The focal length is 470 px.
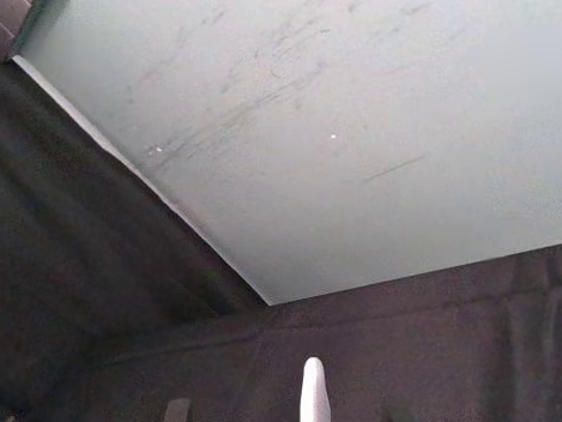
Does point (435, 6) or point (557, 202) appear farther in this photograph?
point (557, 202)

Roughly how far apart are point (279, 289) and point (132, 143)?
1.469ft

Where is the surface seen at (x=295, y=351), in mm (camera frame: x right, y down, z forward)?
(14, 138, 457)

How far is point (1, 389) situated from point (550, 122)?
3.257 ft

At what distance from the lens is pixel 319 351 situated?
17.12 inches

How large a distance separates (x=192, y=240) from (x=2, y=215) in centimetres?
36.6

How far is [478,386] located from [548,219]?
0.483 metres

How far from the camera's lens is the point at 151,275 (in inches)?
39.57

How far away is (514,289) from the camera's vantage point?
345 millimetres

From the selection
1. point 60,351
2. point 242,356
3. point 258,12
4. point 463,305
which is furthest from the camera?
point 60,351

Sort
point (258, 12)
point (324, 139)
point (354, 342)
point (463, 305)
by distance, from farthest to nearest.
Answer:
point (324, 139) > point (258, 12) > point (354, 342) > point (463, 305)

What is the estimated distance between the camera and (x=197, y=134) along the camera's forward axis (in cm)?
84.4

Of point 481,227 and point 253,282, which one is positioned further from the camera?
point 253,282

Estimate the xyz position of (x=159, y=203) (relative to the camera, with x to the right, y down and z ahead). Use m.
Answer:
(-0.251, -0.016, 0.966)

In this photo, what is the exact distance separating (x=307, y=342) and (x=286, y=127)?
1.323ft

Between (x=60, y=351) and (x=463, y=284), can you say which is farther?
(x=60, y=351)

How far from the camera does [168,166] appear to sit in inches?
36.61

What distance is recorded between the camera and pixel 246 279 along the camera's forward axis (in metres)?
1.075

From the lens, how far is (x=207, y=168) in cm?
89.0

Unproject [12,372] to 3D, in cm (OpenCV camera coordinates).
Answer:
(-51.1, 30.7, 85.0)

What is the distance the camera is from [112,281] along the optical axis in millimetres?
962

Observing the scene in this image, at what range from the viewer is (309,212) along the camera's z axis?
0.869 meters

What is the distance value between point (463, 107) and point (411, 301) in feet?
1.127
